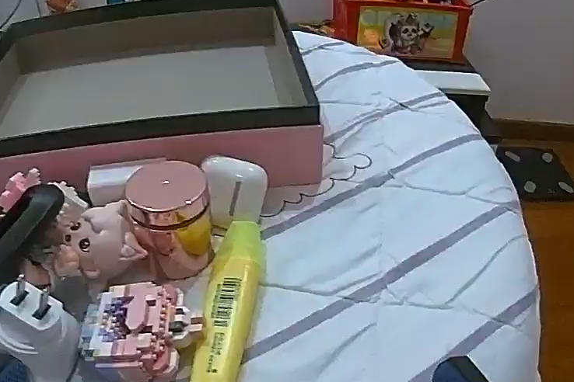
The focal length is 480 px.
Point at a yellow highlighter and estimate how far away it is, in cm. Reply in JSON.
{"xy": [238, 258], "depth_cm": 25.9}
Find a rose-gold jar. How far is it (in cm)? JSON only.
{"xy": [169, 202], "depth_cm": 24.5}
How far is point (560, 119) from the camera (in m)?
1.439
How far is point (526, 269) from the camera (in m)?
0.254
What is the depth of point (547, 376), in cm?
88.3
